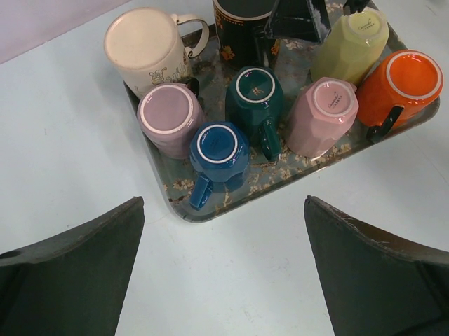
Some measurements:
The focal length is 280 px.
Excluding the object nearer the right edge of the view, which one remains, the pink mug at (323,112) or the blue mug at (219,146)?
Answer:
The blue mug
Scanning the photo from right to left, which object comes up first: the blue mug at (219,146) or the pink mug at (323,112)?
Answer:
The pink mug
Counting pixel rows from the top of the image, which of the pink mug at (323,112) or the cream ceramic mug at (147,52) has the lower row index?
Answer:
The cream ceramic mug
